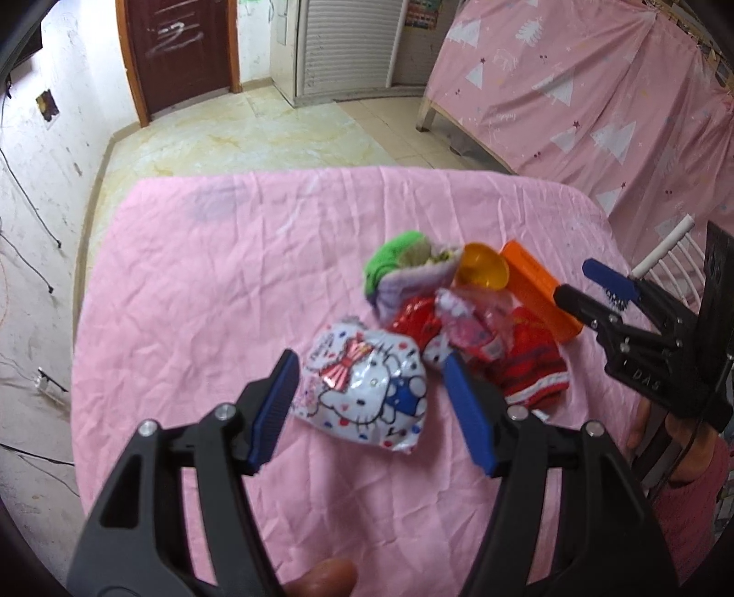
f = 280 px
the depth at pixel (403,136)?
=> 1.600 metres
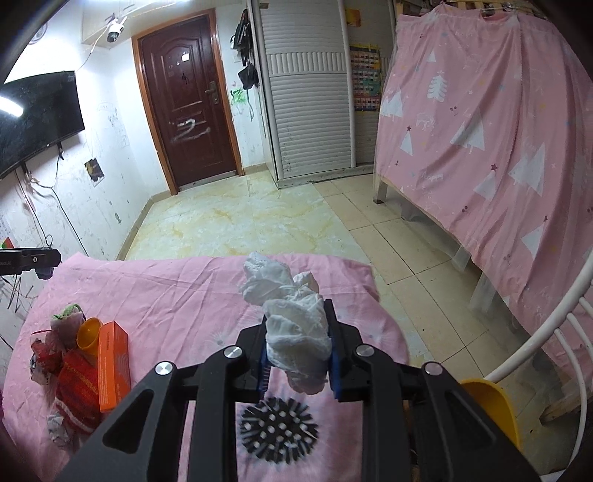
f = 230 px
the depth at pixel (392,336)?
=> 0.158 metres
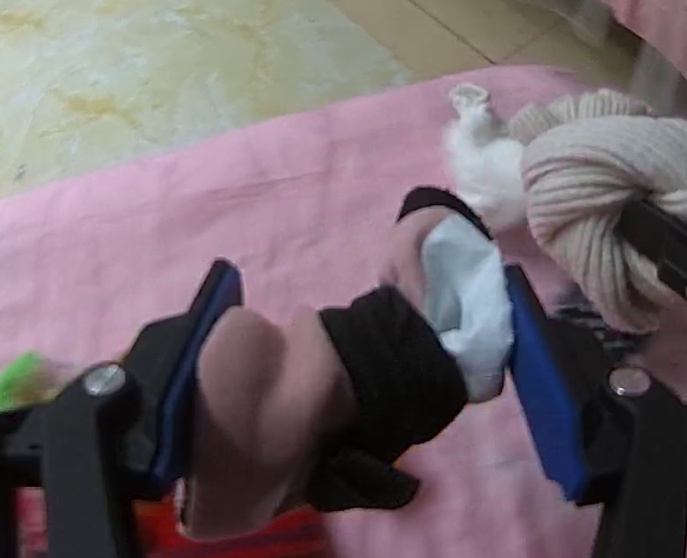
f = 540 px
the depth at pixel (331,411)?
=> 0.097 metres
